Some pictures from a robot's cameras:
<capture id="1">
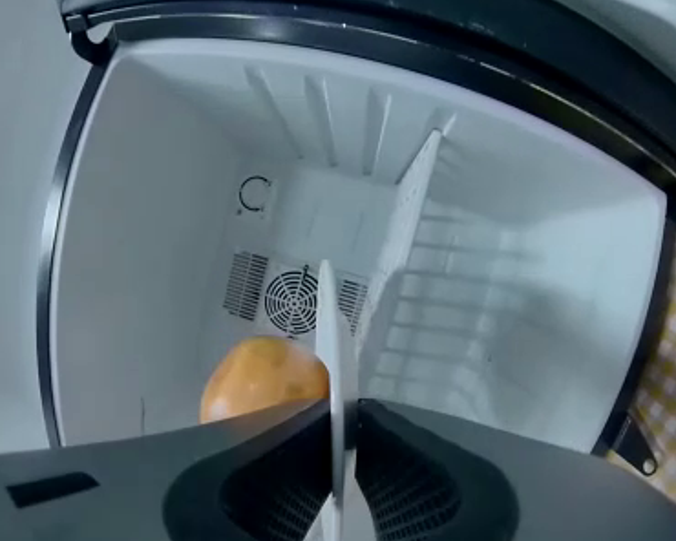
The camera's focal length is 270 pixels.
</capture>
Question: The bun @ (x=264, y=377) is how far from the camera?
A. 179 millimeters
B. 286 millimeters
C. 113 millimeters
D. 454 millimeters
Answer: C

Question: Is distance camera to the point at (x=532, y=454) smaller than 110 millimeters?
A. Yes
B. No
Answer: A

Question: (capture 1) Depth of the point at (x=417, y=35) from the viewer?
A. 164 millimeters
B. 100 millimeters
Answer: B

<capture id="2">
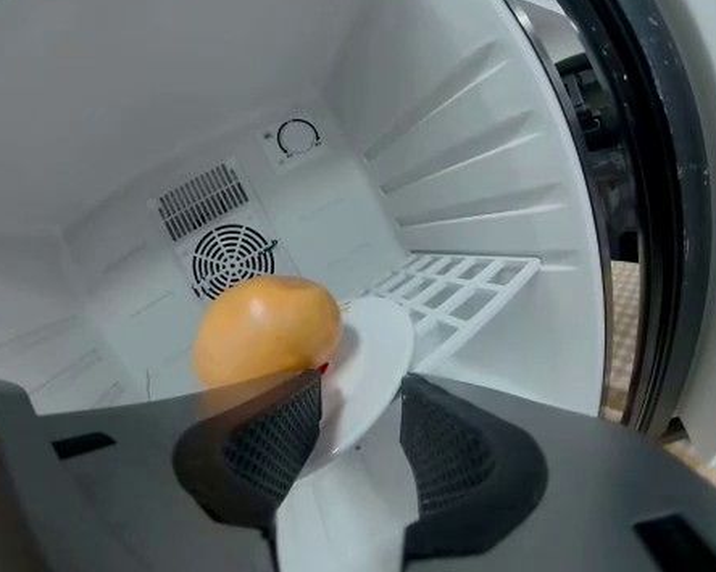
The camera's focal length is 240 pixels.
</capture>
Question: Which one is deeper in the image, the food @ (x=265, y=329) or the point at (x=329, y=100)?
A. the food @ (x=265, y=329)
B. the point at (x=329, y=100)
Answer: B

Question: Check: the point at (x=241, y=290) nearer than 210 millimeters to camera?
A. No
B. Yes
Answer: B

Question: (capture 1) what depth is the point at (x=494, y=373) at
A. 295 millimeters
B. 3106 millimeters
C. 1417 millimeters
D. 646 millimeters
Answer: A

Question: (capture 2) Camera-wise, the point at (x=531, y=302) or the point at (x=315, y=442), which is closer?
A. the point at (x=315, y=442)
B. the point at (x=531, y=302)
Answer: A

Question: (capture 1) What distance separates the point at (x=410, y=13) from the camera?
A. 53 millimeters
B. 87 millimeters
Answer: B

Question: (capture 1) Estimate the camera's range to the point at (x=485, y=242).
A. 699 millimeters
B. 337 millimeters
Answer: B

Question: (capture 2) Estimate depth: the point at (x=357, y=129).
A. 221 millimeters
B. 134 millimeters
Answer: A

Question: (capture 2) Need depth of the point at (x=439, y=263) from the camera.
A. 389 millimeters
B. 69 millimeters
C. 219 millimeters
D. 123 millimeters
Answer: C

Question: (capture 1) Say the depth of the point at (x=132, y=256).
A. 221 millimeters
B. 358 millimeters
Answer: A

